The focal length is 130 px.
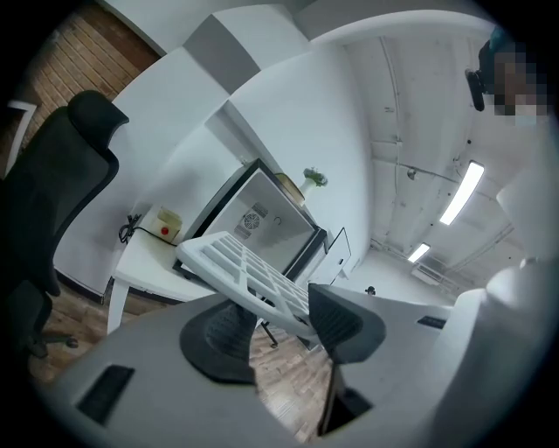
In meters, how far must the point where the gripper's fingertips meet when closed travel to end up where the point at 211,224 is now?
0.344

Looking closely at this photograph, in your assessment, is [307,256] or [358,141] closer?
[307,256]

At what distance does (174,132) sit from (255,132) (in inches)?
17.09

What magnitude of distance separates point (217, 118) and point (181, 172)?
386 millimetres

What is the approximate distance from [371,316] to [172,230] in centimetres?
62.9

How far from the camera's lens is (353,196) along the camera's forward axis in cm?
176.5

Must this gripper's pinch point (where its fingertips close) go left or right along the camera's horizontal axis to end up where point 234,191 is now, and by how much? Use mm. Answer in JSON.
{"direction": "left", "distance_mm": 145}

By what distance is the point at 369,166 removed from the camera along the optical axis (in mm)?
1791

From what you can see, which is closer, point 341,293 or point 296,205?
point 341,293

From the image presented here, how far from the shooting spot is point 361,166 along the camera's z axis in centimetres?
161.7

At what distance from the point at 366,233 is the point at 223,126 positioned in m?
3.507

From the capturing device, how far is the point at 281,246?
2.177 feet

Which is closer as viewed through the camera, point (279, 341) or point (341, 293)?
point (341, 293)

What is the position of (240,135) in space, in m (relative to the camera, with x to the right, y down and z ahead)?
(-0.254, -0.565, 0.744)

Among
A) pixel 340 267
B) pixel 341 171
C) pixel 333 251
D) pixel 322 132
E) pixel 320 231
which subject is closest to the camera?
pixel 320 231

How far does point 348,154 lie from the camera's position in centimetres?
132.1

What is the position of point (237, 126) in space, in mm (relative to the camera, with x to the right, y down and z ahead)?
(-271, -609, 707)

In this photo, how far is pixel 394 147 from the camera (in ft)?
4.386

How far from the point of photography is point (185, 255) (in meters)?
0.060

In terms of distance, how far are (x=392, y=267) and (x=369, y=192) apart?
3116 mm

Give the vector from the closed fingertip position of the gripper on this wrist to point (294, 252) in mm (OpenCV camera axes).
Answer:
(60, 84, 478)

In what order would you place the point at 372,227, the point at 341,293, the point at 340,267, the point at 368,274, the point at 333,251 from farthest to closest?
the point at 368,274, the point at 372,227, the point at 340,267, the point at 333,251, the point at 341,293

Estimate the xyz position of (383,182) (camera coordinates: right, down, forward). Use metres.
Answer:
(1.890, -0.732, 2.000)

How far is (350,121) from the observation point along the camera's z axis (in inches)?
45.02

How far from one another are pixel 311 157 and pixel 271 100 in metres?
0.535

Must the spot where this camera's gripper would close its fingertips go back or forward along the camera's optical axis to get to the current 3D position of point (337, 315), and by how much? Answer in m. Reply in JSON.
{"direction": "back", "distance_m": 0.049}

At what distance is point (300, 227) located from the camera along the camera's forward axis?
0.640m
